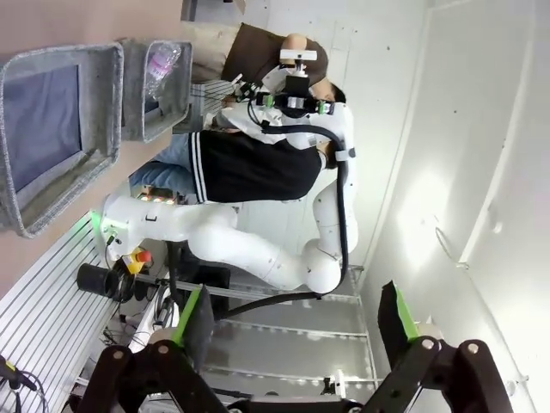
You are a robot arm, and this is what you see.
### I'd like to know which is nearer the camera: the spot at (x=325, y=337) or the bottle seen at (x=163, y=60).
The bottle seen at (x=163, y=60)

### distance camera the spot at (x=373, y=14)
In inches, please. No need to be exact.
About 105in

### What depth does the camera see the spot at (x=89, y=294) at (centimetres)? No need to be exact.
About 79cm

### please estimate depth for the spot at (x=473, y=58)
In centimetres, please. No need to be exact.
About 191cm

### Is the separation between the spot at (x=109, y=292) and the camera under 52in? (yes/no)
Yes

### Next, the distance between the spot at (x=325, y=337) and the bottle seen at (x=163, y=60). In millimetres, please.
About 3225mm

